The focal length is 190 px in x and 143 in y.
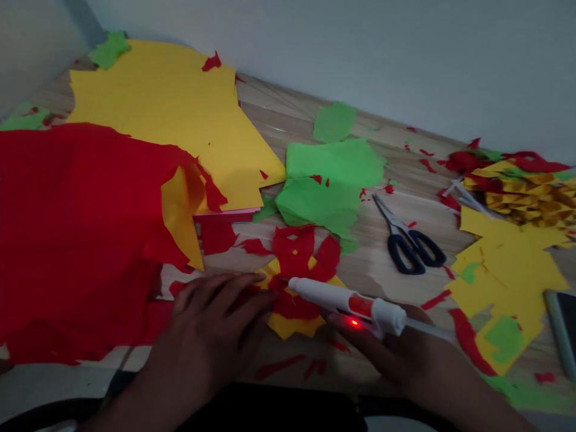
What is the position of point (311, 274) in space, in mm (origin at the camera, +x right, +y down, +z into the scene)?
(29, 100, 245)

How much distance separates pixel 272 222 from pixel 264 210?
0.084 ft

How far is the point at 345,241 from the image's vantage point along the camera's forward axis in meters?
0.276

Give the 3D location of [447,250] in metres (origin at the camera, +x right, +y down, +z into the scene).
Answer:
(0.258, 0.075, 0.342)

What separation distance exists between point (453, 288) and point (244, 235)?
335mm

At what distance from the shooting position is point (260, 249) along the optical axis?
243 mm

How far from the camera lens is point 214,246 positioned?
22.6cm

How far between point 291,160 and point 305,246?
0.555 feet

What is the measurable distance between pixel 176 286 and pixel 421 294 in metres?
0.332

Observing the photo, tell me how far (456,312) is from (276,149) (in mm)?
422

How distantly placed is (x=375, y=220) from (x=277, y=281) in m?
0.202

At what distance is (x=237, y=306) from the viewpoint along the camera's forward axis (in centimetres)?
18.5

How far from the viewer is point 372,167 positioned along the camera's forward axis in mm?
331

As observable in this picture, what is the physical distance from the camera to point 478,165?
0.428 meters

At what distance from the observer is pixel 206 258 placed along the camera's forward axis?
0.720ft

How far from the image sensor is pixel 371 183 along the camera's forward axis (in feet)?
1.082

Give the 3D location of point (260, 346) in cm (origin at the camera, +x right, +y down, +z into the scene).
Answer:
(-2.9, 17.5, 19.0)

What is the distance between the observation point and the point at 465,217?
37.6 cm

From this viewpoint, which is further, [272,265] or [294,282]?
[272,265]
